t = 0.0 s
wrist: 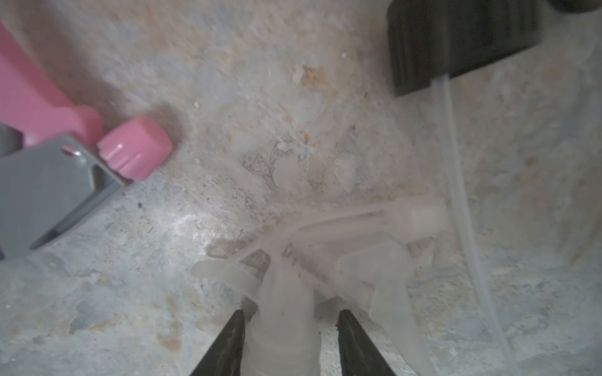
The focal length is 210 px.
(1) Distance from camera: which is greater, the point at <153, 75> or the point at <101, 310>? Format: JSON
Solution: {"value": "point at <101, 310>"}
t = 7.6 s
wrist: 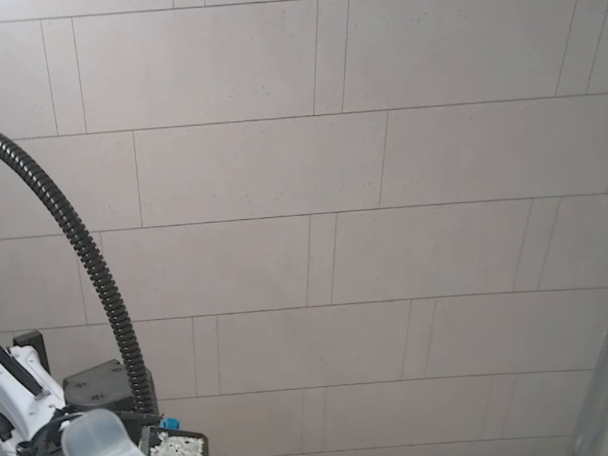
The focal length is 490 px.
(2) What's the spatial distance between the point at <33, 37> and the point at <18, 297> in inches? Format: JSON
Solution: {"value_in": 12.6}
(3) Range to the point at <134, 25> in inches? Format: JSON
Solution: {"value_in": 23.9}
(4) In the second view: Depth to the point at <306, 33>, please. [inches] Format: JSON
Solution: {"value_in": 25.9}
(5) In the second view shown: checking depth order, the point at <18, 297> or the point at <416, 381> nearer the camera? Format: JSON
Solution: {"value": "point at <18, 297>"}
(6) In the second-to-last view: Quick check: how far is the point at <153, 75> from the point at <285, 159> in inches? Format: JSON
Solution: {"value_in": 2.0}
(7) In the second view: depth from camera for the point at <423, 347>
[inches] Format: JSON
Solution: {"value_in": 31.6}
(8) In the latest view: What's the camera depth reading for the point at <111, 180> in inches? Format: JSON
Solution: {"value_in": 25.2}
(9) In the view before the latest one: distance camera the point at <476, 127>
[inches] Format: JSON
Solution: {"value_in": 3.2}
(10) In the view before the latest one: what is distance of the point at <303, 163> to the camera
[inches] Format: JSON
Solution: {"value_in": 3.2}
